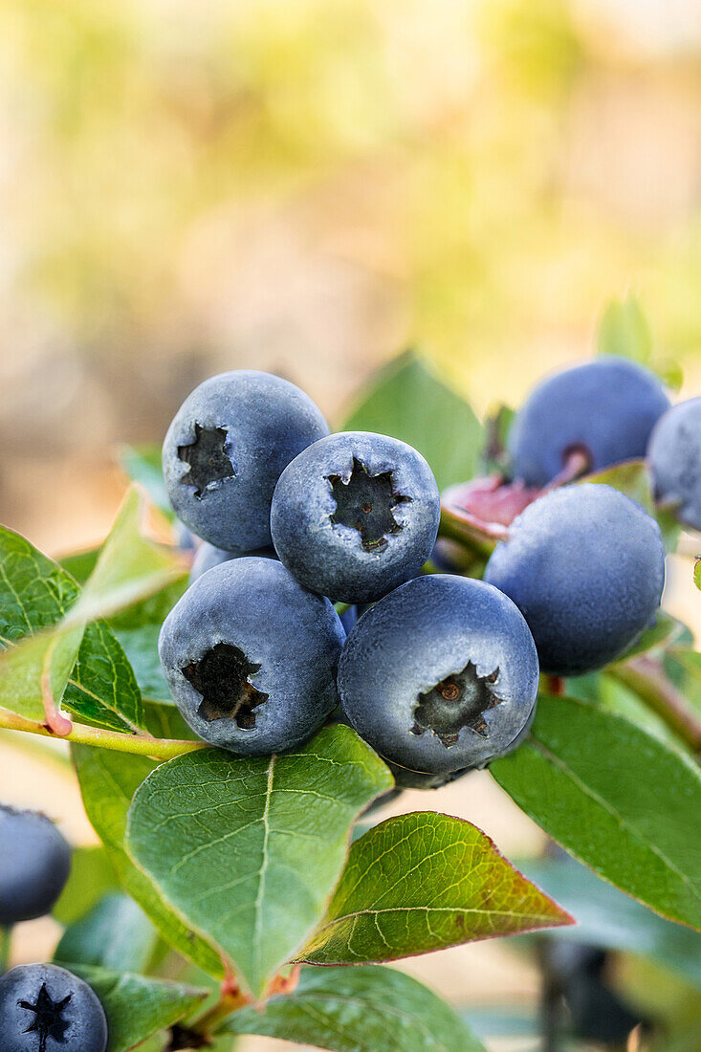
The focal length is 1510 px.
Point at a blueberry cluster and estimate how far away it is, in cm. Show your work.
Pixel: (378, 556)
Edge pixels: (167, 619), (698, 509)
Size in pixels = √((698 - 167)² + (619 - 509)²) = 542 px
Physical size ≈ 4.4 cm
Distance from the camera = focal length × physical size / size in pixels = 1510 × 4.4 / 542 = 12.3 cm
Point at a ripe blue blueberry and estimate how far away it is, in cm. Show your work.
Pixel: (439, 675)
Edge pixels: (367, 740), (514, 606)
Size in pixels = √((514 - 367)² + (740 - 606)²) = 199 px
Physical size ≈ 1.6 cm
Distance from the camera = focal length × physical size / size in pixels = 1510 × 1.6 / 199 = 12.1 cm
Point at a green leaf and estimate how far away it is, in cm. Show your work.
Pixel: (425, 893)
Edge pixels: (327, 910), (523, 879)
Size in pixels = √((523 - 327)² + (910 - 879)²) = 198 px
Physical size ≈ 1.6 cm
Distance from the camera = focal length × physical size / size in pixels = 1510 × 1.6 / 198 = 12.2 cm
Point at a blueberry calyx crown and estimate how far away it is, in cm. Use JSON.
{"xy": [366, 504], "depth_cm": 12.2}
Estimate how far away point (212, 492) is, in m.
0.128
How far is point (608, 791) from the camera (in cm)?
14.7
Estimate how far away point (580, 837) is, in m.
0.142
